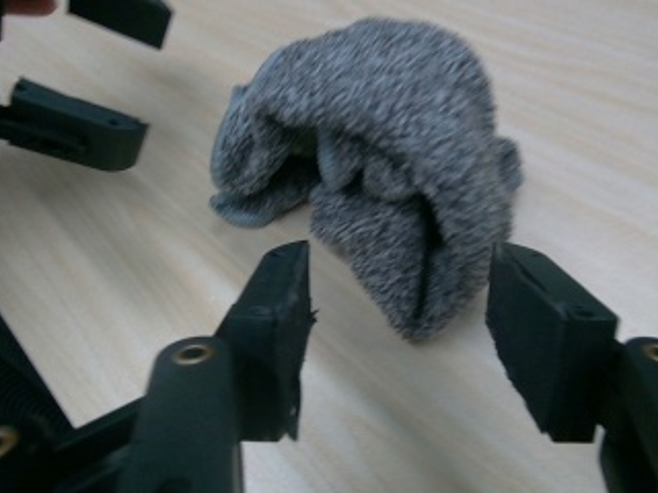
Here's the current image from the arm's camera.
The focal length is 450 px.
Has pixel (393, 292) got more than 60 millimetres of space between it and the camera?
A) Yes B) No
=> A)
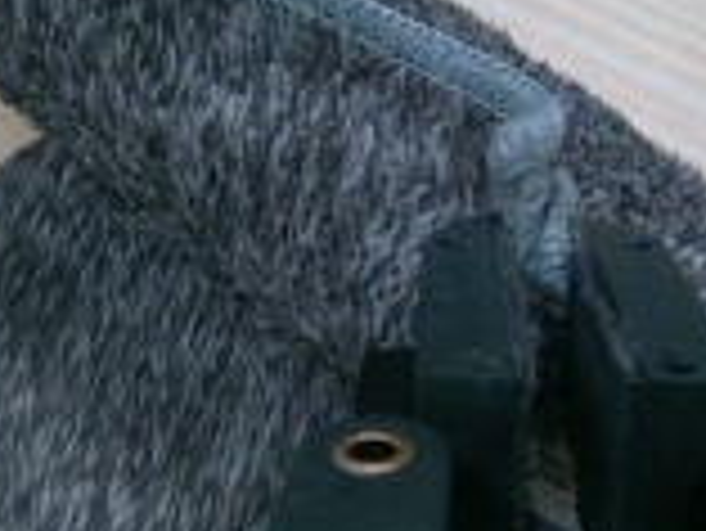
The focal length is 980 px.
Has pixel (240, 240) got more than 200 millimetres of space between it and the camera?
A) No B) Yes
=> A)
